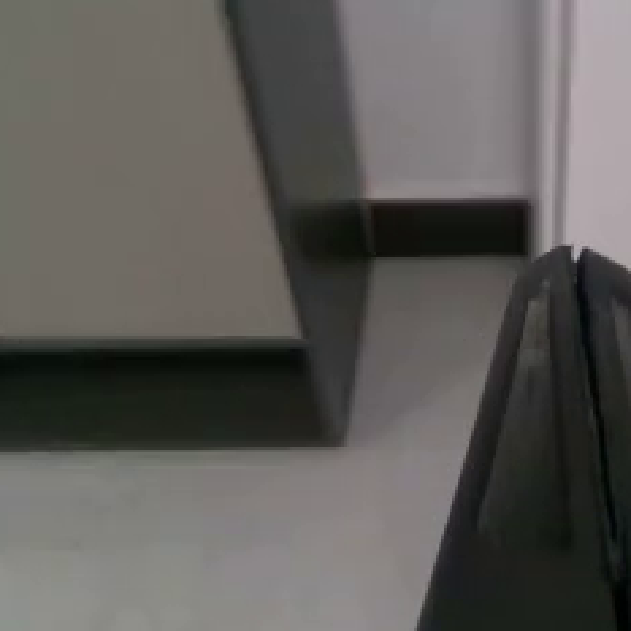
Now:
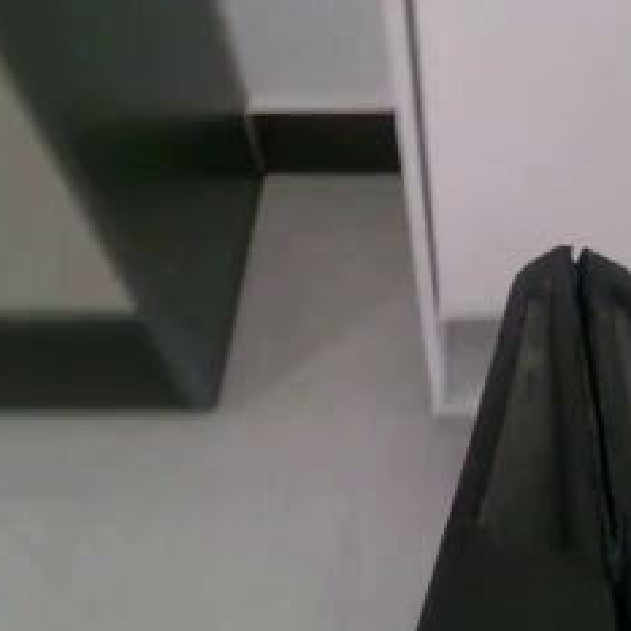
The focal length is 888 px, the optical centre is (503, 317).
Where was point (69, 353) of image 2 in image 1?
[217, 396]
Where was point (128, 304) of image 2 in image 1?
[294, 330]
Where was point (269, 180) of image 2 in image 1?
[378, 262]
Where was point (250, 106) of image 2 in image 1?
[369, 195]
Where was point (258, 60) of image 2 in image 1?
[379, 152]
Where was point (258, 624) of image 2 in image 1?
[392, 621]
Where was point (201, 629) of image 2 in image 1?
[341, 626]
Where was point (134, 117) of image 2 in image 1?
[307, 177]
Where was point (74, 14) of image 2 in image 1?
[282, 87]
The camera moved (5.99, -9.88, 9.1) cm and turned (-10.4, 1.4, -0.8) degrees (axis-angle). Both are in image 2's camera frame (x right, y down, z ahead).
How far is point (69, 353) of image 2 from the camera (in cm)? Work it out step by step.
Same point in image 1: (217, 396)
Lens distortion: small
Without the rotation = (217, 396) rotated by (10.4, -1.4, 0.8) degrees = (193, 230)
Parallax in x = 193 - 69 = 124 px
Pixels from centre = 193 - 503 = -310 px
Depth = (focal length × move right - pixels from centre × move ahead) / parallax = (888 × 5.99 - (-310) × 9.1) / 124 = (5319.12 - (-2821)) / 124 = 8140.12 / 124 = 65.6 cm
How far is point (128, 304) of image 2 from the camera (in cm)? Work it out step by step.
Same point in image 1: (294, 330)
Lens distortion: small
Without the rotation = (294, 330) rotated by (10.4, -1.4, 0.8) degrees = (269, 164)
Parallax in x = 269 - 128 = 141 px
Pixels from centre = 269 - 503 = -234 px
Depth = (focal length × move right - pixels from centre × move ahead) / parallax = (888 × 5.99 - (-234) × 9.1) / 141 = (5319.12 - (-2129.4)) / 141 = 7448.52 / 141 = 52.8 cm
